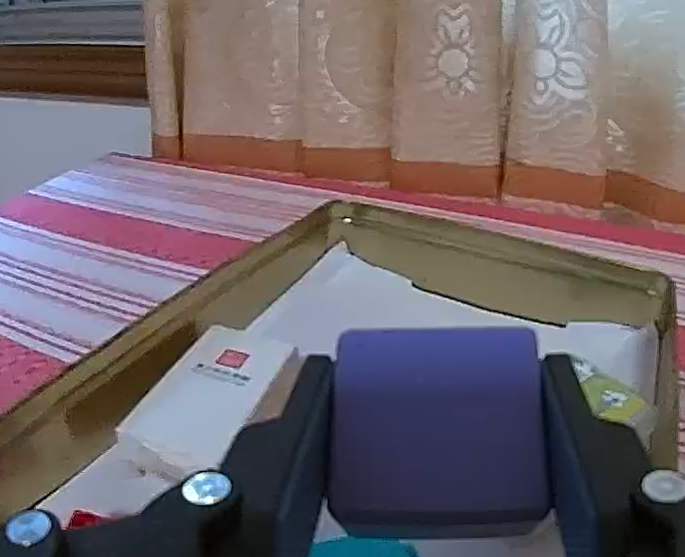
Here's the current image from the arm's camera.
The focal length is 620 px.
Which is closer to the camera if you compare the spot at (89, 499) and the spot at (360, 45)?
Answer:
The spot at (89, 499).
Which is closer to the camera if you compare the spot at (238, 31) and the spot at (79, 354)?
Answer:
The spot at (79, 354).
Which is closer to the camera if you compare the spot at (590, 121) and the spot at (255, 160)?
Answer:
The spot at (590, 121).
Estimate, in the real 3D scene, the distance from the spot at (89, 499) to the spot at (590, 121).
Answer:
433 millimeters.
